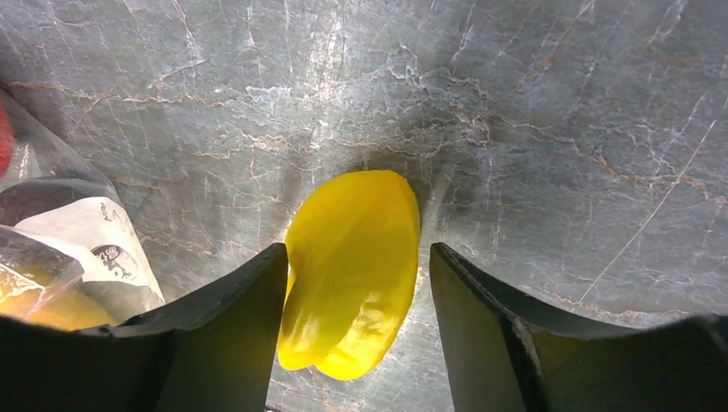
<question>Can you tell how far the spot at <382, 386> is from the camera (mm)?</question>
<answer>Close to 232 mm.</answer>
<question>How far into the scene is the spot at <591, 37>, counting from the camera (mm)?</question>
<answer>I'd say 109 mm.</answer>
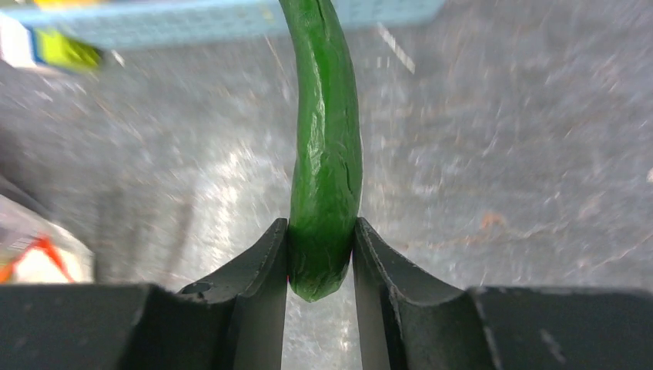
<question>Can you tell how far the spot at <192, 116> is from the camera (mm)?</question>
<answer>Close to 275 mm.</answer>
<question>How far into the scene is the spot at <186, 51>, counting from the camera (mm)?</question>
<answer>I'd say 269 mm.</answer>
